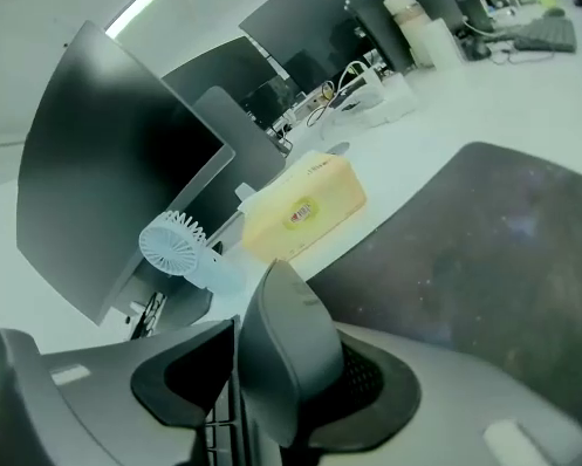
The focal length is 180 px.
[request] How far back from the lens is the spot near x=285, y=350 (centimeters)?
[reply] Approximately 6.6 centimetres.
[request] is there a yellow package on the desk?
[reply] yes, there's a yellow package lying on the white desk.
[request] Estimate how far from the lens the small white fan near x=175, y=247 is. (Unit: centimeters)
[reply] Approximately 16.0 centimetres.
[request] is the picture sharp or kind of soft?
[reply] kind of soft and hazy
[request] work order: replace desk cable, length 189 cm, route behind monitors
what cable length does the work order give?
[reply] 189 cm
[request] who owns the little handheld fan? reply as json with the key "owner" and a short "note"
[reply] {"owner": null, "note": "can't tell who owns it from the photo"}
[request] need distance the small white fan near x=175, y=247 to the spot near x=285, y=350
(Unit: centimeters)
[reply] Approximately 15.5 centimetres.
